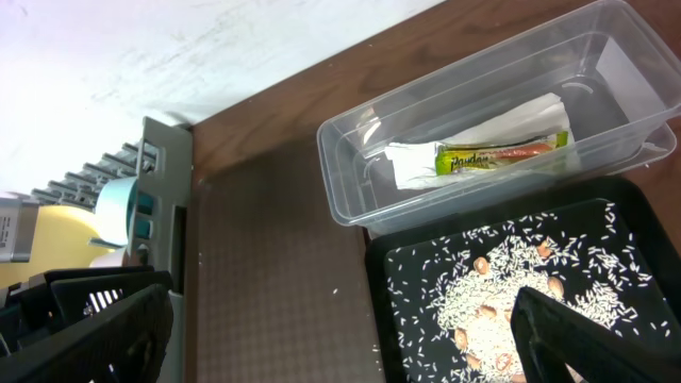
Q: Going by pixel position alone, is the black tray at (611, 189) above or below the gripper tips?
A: above
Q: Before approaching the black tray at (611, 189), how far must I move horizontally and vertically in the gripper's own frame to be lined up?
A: 26.8 cm right, then 6.8 cm down
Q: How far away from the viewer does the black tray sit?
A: approximately 33.7 cm
